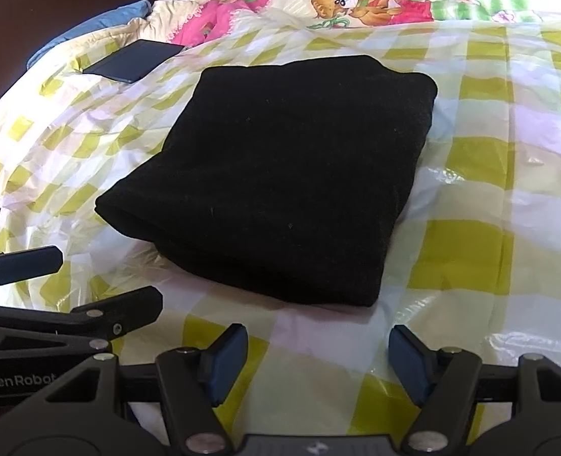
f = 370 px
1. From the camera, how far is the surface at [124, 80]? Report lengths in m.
It's roughly 0.714 m from the lens.
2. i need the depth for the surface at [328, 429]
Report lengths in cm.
About 14.5 cm from the camera.
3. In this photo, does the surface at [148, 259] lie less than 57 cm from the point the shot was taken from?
yes
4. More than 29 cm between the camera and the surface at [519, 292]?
no
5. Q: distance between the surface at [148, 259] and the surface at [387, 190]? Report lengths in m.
Somewhere around 0.186 m.
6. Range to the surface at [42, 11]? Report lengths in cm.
That's 81.8 cm.
